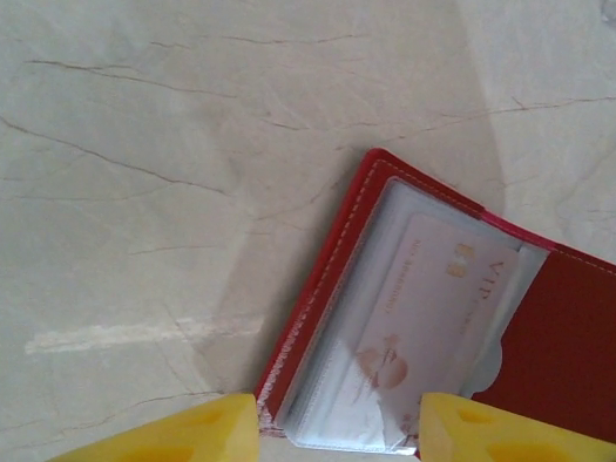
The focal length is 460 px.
Query: Tell me how long the smooth pale card is, end to end. Answer in metres. Number only.
Result: 0.086
Query: Give the depth of the red cover at <603, 341> relative to the camera. Answer in metres. Number only.
Result: 0.142
